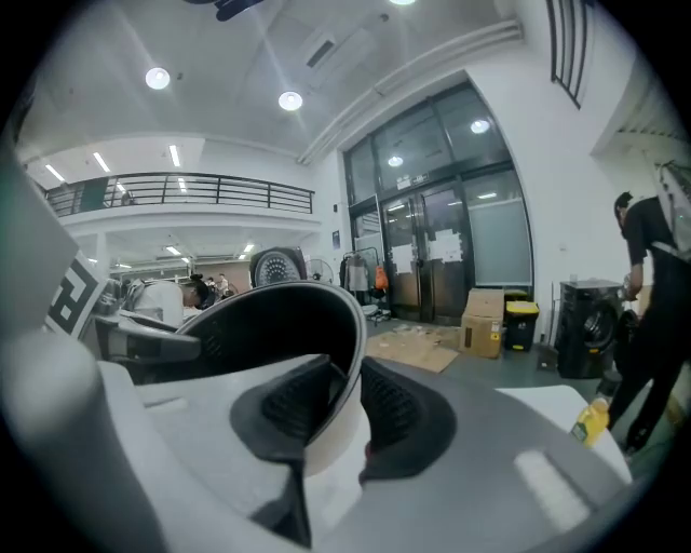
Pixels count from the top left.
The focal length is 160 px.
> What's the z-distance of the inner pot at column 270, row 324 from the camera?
around 0.18 metres
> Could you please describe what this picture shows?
A gripper with dark ridged fingers holds the rim of a dark-lined pot in a large white-walled indoor space, with glass doors, cardboard and people in the background.
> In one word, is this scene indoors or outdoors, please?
Indoors
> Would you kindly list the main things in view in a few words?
Gripper, pot, yellow bottle, cardboard box, bin, washing machine, doors, people
